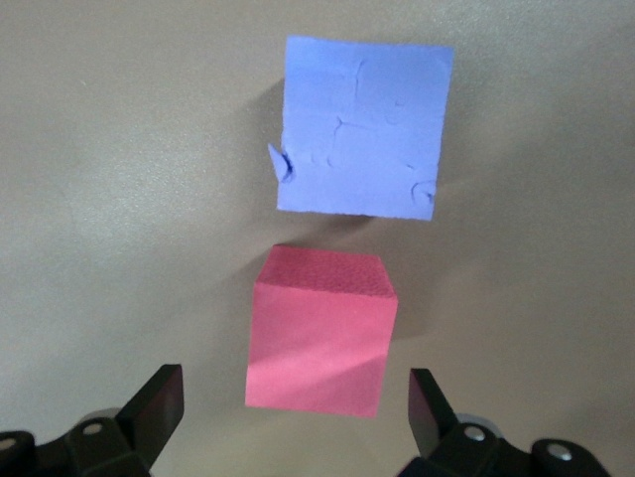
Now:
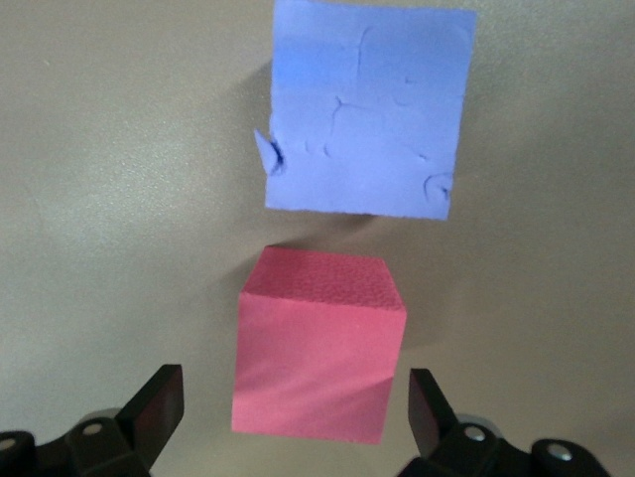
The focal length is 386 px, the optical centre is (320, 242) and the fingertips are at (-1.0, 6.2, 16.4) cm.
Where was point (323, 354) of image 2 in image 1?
[325, 336]
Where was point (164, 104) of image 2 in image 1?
[185, 119]
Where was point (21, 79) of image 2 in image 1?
[60, 97]
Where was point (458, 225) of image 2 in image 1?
[446, 226]
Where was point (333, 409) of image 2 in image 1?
[334, 385]
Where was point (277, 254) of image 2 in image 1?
[285, 252]
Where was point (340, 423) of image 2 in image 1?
[340, 398]
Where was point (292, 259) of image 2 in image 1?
[298, 256]
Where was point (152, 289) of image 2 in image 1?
[171, 283]
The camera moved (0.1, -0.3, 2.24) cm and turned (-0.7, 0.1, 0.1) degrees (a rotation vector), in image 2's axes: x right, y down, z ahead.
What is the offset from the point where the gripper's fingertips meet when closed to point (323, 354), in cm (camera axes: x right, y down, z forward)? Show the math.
Match in image 1: (325, 336)
Lens distortion: small
Corrected for the turn = (325, 336) rotated by (0.7, -0.1, -0.1) degrees = (324, 331)
Parallax in y = 331 - 354 = -23 px
Pixels from centre = 331 - 242 = 89 px
Depth = (focal length * move down - pixels from centre * move ahead) / parallax = (386 * (-0.3) - 89 * 2.24) / (-23) = (-115.8 - 199.36) / (-23) = -315.16 / (-23) = 13.7 cm
Right of the camera = (x - centre x) * depth / focal length = (323 - 320) * 13.7 / 386 = 0.1 cm
Down from the camera = (y - centre y) * depth / focal length = (354 - 242) * 13.7 / 386 = 4.0 cm
From the fingertips = (right, down, depth) - fingertips = (0.1, 4.0, 13.7) - (-1.0, 6.2, 16.4) = (1.1, -2.2, -2.7) cm
Between the fingers? no
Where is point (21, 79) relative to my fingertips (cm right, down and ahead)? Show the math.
Match in image 1: (60, 97)
Lens distortion: small
Corrected for the turn = (60, 97) rotated by (0.7, -0.1, -0.1) degrees = (58, 92)
Parallax in x = 58 - 21 = 37 px
Pixels from centre = 58 - 320 = -262 px
Depth = (focal length * move right - pixels from centre * move ahead) / parallax = (386 * 0.1 - (-262) * 2.24) / 37 = (38.6 - (-586.88)) / 37 = 625.48 / 37 = 16.9 cm
Right of the camera = (x - centre x) * depth / focal length = (21 - 320) * 16.9 / 386 = -13.1 cm
Down from the camera = (y - centre y) * depth / focal length = (79 - 242) * 16.9 / 386 = -7.1 cm
From the fingertips = (right, down, depth) - fingertips = (-13.1, -7.1, 16.9) - (-1.0, 6.2, 16.4) = (-12.1, -13.3, 0.5) cm
Between the fingers? no
